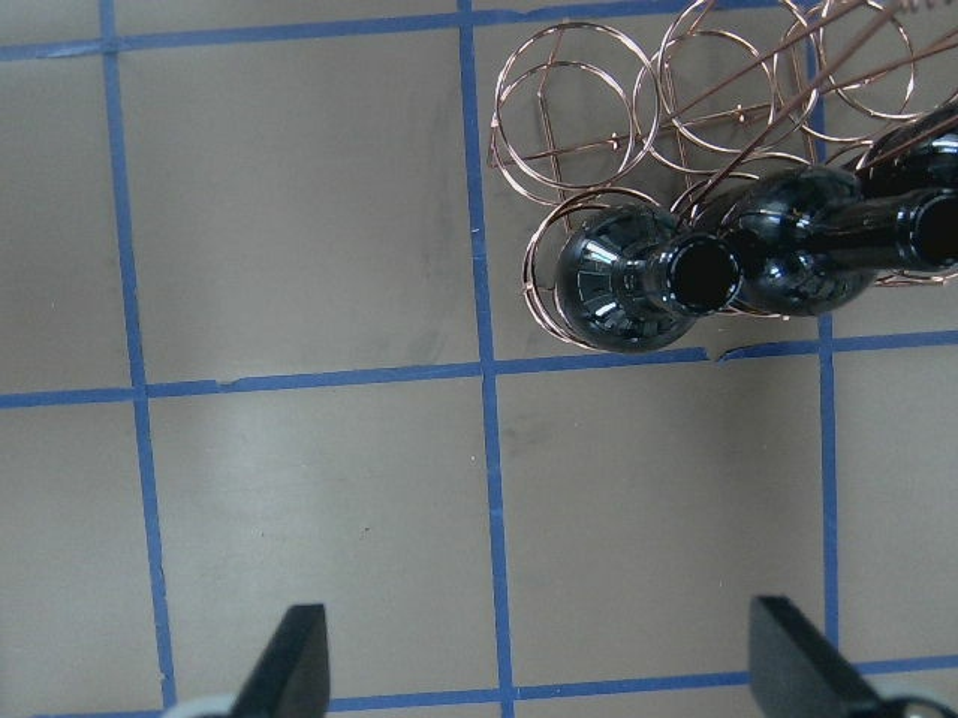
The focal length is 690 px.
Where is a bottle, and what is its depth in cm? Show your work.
Pixel: (630, 258)
Edge pixels: (599, 211), (680, 335)
Size in the image = √((680 − 599)² + (335 − 211)²) = 148 px
Actual size ≈ 6.9 cm
Depth = focal length × actual size / size in the image = 690 × 6.9 / 148 = 32.2 cm
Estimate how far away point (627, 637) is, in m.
0.500
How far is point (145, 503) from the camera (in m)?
0.491
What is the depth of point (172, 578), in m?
0.496
